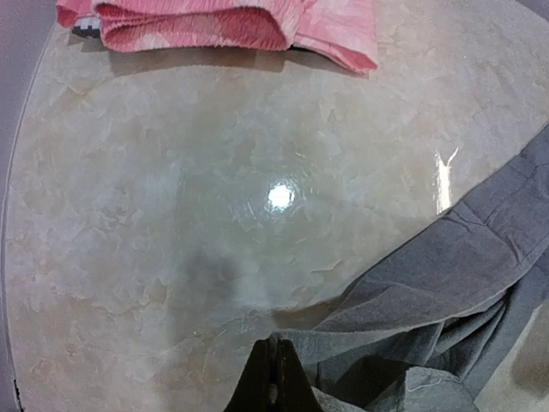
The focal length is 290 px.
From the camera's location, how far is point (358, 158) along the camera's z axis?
24.0cm

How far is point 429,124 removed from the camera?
0.821ft

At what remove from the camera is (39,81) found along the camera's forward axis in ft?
0.74

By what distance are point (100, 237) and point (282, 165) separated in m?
0.16

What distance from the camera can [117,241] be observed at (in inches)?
8.49

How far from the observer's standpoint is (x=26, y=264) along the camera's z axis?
204mm

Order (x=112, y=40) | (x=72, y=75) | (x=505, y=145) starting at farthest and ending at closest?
(x=505, y=145)
(x=72, y=75)
(x=112, y=40)

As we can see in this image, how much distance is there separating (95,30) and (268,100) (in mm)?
180

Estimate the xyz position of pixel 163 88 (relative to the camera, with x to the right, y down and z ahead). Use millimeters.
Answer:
(-96, -100, 233)

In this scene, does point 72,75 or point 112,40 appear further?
point 72,75

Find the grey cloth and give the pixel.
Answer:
(446, 283)

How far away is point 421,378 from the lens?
0.595ft

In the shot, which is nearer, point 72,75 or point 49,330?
point 49,330

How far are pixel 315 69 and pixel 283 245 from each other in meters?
0.16

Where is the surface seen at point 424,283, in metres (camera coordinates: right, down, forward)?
(0.129, 0.070, 0.218)

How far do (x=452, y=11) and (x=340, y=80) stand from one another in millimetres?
225

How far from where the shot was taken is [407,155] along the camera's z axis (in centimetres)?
24.4

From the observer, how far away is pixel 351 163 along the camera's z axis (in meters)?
0.24
